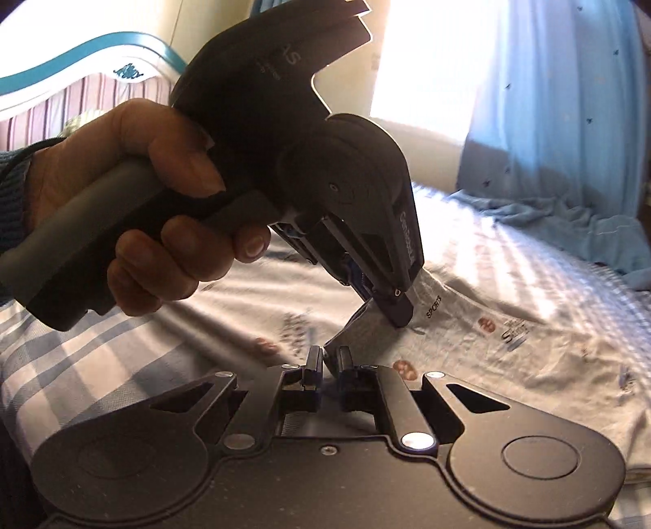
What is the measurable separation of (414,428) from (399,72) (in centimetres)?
163.7

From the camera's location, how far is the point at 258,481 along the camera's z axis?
45mm

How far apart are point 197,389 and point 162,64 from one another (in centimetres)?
161.1

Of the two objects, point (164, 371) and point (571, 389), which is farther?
point (571, 389)

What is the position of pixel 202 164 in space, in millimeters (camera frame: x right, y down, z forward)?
(-43, -40, 92)

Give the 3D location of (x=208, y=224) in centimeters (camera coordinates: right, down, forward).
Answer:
(-4.6, -2.1, 10.8)

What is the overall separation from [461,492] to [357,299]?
22.4 centimetres

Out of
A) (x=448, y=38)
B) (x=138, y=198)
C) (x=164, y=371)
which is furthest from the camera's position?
(x=448, y=38)

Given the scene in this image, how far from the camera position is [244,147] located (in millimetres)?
103

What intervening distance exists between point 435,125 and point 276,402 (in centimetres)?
151.9

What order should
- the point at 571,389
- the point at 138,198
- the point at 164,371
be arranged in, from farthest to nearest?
1. the point at 571,389
2. the point at 164,371
3. the point at 138,198

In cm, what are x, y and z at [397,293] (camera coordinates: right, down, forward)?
(3.6, 0.7, 15.8)

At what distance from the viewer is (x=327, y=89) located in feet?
4.487

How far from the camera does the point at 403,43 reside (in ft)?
3.841

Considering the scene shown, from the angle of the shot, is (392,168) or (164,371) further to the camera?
(164,371)

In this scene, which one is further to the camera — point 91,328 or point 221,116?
point 91,328

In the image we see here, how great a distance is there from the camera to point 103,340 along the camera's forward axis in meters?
0.152

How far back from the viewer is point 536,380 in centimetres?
19.0

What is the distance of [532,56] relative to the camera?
870 millimetres

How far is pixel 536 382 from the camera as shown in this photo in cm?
18.7

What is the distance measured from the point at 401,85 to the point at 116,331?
5.184ft

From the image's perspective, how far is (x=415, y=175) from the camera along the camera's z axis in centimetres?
135.3

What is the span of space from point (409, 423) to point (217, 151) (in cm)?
10.7
